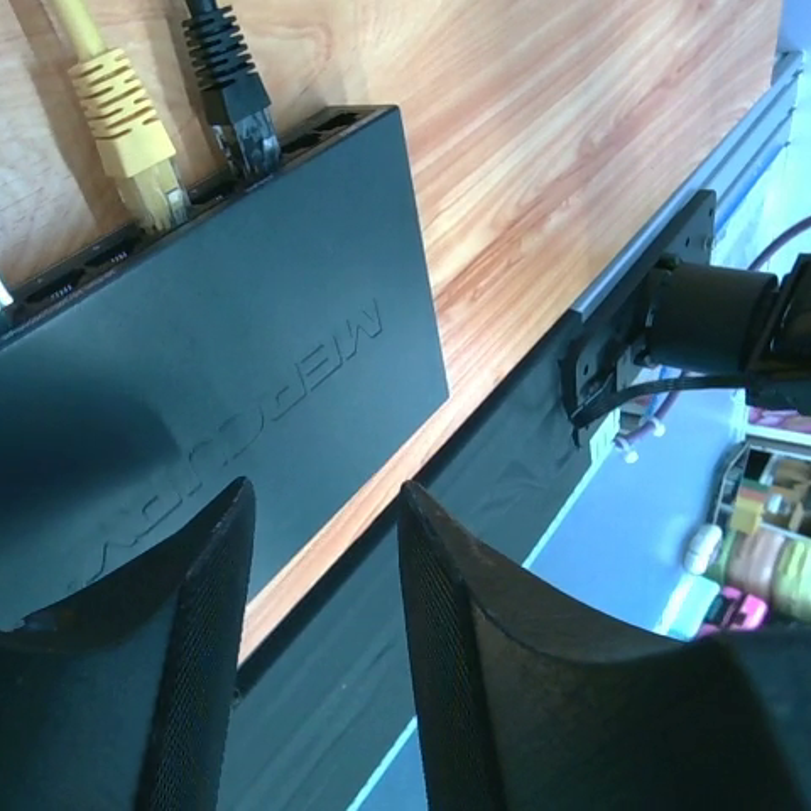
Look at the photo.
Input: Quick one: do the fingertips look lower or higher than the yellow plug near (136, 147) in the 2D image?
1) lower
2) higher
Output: 1
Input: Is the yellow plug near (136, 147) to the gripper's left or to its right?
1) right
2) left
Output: 2
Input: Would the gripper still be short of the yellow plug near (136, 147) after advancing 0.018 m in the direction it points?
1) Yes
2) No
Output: 1
